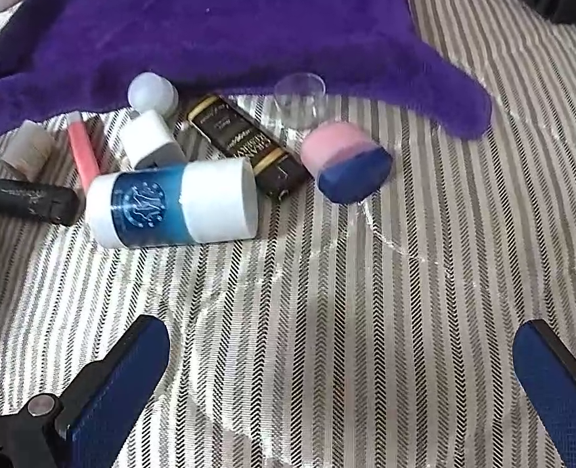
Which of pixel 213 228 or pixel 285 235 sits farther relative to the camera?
pixel 285 235

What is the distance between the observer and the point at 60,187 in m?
0.20

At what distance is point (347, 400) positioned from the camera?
149mm

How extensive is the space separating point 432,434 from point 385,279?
7.0cm

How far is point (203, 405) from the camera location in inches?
6.10

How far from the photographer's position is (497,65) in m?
0.22

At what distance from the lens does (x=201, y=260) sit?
18.5 centimetres

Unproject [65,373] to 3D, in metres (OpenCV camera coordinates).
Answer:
(-0.109, 0.068, 0.166)

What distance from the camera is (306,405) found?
0.15 m

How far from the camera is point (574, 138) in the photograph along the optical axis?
0.19m

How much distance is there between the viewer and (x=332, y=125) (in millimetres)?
185

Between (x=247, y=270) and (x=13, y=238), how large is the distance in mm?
154

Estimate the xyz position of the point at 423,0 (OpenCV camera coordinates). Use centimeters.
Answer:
(9.6, -17.3, 25.0)

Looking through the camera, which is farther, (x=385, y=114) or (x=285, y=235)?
(x=385, y=114)

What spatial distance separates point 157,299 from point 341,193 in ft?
0.32

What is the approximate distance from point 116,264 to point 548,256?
20.9 cm

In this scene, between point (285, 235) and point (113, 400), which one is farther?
point (285, 235)

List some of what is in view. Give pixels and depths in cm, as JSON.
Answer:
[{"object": "blue-and-white bottle", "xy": [173, 203], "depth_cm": 16.1}, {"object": "pink-and-blue cap", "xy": [347, 160], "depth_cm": 17.4}, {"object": "dark gold-lettered tube", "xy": [247, 146], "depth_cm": 19.7}]
